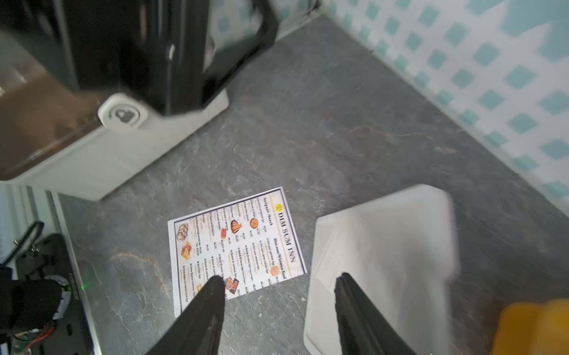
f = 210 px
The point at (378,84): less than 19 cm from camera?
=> Nope
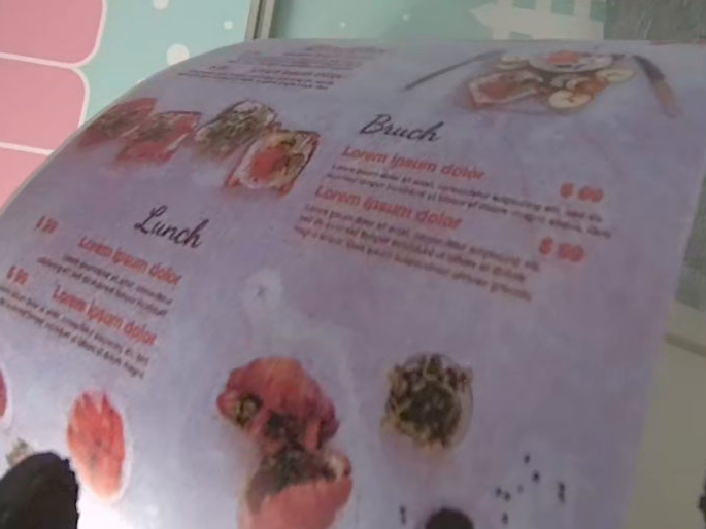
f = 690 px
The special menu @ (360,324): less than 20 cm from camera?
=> Yep
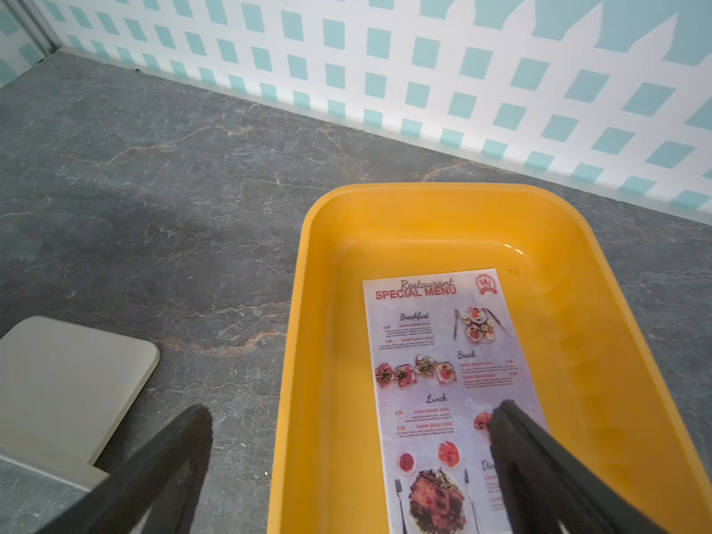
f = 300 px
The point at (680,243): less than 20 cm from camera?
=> Nope
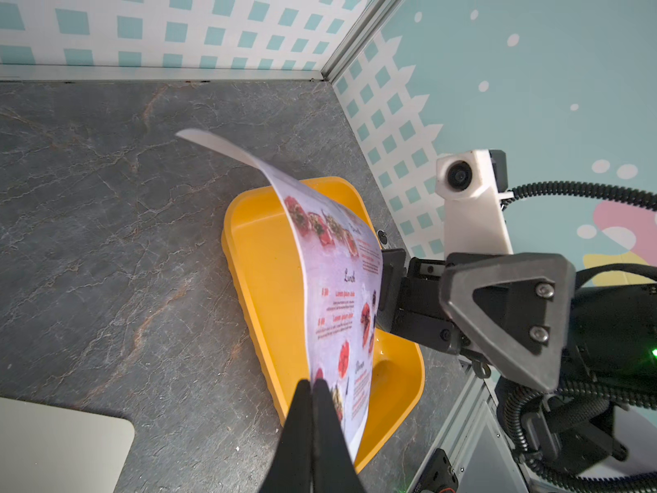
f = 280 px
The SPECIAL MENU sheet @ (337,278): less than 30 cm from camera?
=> Yep
